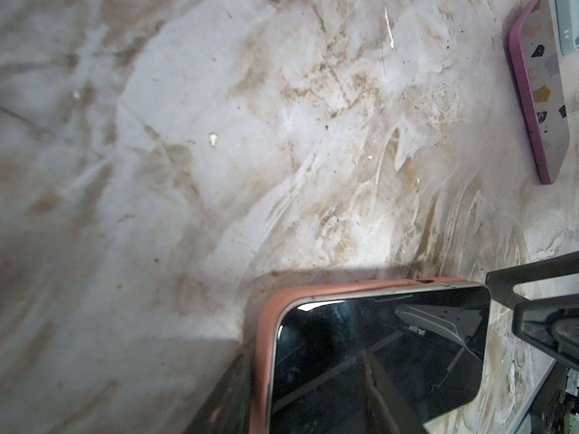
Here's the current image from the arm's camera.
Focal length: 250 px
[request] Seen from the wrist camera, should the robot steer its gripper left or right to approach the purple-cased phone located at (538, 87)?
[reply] Right.
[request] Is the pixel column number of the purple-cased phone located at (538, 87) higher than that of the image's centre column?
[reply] Yes.
